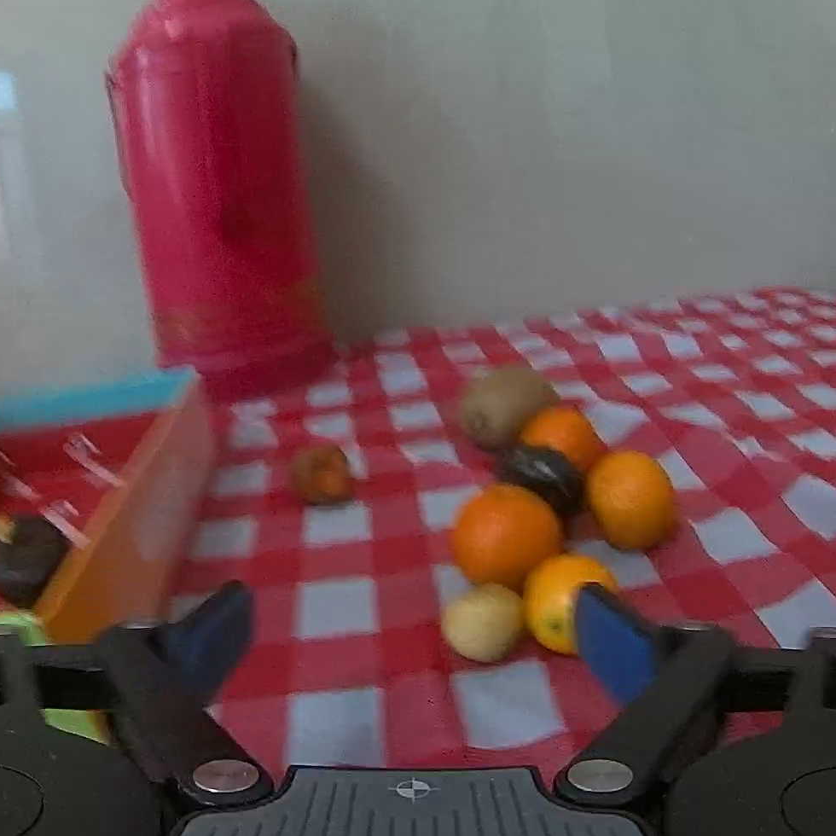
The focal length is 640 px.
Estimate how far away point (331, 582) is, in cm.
25.6
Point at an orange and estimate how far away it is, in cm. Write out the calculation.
Pixel: (506, 528)
Edge pixels: (463, 572), (542, 500)
Apparent size = sqrt((542 - 463)^2 + (572 - 500)^2) = 107 px
Real size ≈ 4.0 cm
Depth = focal length * real size / apparent size = 640 * 4.0 / 107 = 23.9 cm
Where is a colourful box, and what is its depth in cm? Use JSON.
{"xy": [141, 494], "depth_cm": 23.9}
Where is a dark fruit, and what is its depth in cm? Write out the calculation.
Pixel: (543, 470)
Edge pixels: (506, 451), (582, 498)
Apparent size = sqrt((582 - 506)^2 + (498 - 451)^2) = 89 px
Real size ≈ 3.7 cm
Depth = focal length * real size / apparent size = 640 * 3.7 / 89 = 26.6 cm
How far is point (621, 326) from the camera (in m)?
0.549
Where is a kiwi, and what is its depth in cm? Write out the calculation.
Pixel: (501, 397)
Edge pixels: (467, 435), (535, 372)
Apparent size = sqrt((535 - 467)^2 + (435 - 372)^2) = 93 px
Real size ≈ 5.2 cm
Depth = focal length * real size / apparent size = 640 * 5.2 / 93 = 35.8 cm
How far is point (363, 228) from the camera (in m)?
0.580
